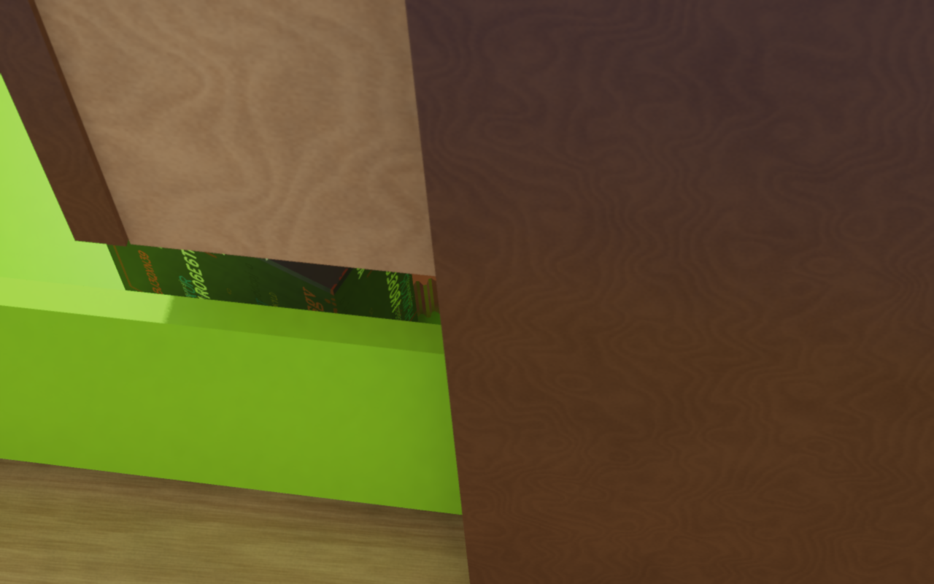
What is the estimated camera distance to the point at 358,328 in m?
0.396

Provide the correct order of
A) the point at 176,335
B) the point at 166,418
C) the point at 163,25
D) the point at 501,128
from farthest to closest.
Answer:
1. the point at 166,418
2. the point at 176,335
3. the point at 163,25
4. the point at 501,128

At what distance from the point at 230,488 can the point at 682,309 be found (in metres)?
0.212

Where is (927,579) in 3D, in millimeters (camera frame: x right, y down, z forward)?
(116, 72, 412)

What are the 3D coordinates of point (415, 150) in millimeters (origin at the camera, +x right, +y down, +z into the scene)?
(-10, -28, 323)

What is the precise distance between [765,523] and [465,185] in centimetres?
14.6

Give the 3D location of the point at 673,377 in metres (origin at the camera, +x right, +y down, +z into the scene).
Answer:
(0.043, 0.018, 0.344)

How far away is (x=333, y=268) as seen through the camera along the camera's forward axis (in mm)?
425

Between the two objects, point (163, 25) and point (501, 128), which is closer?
point (501, 128)

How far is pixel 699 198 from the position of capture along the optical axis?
288 millimetres

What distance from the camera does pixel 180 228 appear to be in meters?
0.360

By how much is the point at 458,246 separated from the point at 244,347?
107 millimetres

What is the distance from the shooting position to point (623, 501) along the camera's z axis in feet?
1.312

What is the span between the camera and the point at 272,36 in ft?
0.982

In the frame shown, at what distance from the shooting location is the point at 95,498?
49.1 cm

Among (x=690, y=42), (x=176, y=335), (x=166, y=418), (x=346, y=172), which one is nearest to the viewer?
(x=690, y=42)

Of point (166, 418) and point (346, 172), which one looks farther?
point (166, 418)

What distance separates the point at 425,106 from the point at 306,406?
6.46 inches

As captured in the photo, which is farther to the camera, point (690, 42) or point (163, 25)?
point (163, 25)

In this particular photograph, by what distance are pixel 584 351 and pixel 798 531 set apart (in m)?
0.094

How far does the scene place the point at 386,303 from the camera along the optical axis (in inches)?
18.07

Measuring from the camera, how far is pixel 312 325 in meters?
0.397

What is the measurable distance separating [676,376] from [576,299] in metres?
0.034
